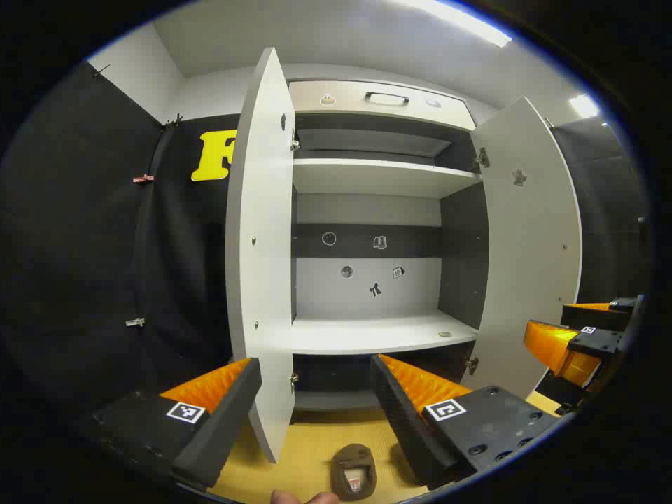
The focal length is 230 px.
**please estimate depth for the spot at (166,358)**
Roughly 70.0 centimeters.

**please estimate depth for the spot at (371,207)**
Roughly 71.2 centimeters.

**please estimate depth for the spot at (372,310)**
Roughly 70.6 centimeters.

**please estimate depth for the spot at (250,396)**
Roughly 10.6 centimeters.

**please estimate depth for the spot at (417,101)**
Roughly 45.0 centimeters.

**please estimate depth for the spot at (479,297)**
Roughly 48.2 centimeters.

